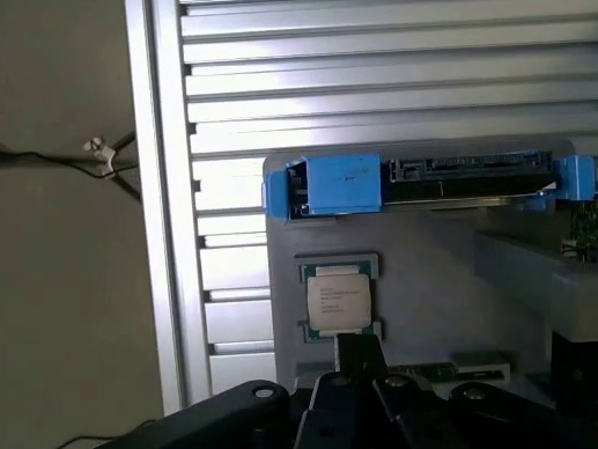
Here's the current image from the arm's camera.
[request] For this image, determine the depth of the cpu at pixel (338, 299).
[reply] Maybe 301 mm.
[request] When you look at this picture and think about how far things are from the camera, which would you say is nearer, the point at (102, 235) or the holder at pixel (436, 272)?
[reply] The holder at pixel (436, 272) is closer.
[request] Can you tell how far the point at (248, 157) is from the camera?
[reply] Roughly 316 mm from the viewpoint.
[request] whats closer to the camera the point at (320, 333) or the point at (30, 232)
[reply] The point at (320, 333) is nearer the lens.
